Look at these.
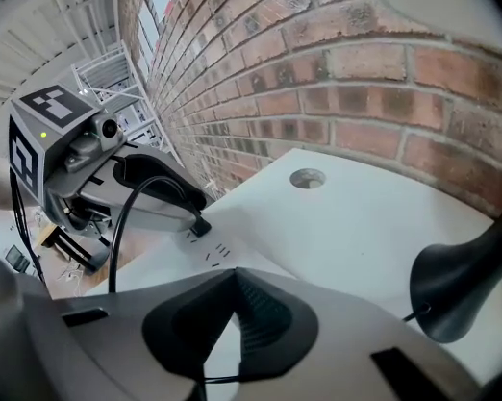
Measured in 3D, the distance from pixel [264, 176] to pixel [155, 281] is 0.237 m.
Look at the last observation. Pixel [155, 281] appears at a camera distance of 0.145 m.
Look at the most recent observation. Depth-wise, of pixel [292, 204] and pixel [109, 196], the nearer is pixel [109, 196].
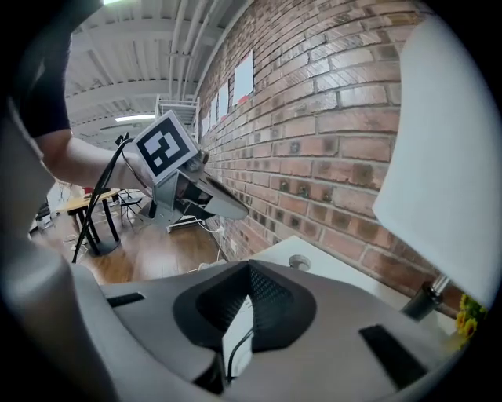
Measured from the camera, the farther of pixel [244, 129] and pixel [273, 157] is pixel [244, 129].
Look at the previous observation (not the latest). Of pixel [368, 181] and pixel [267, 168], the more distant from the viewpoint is pixel [267, 168].
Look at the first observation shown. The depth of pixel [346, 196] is 0.183 m.
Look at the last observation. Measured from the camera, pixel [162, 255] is 1.100 m away.
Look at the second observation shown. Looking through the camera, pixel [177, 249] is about 1.233 m away.
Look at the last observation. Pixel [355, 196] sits 0.218 m from the camera.
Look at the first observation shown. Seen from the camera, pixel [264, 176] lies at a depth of 0.268 m.
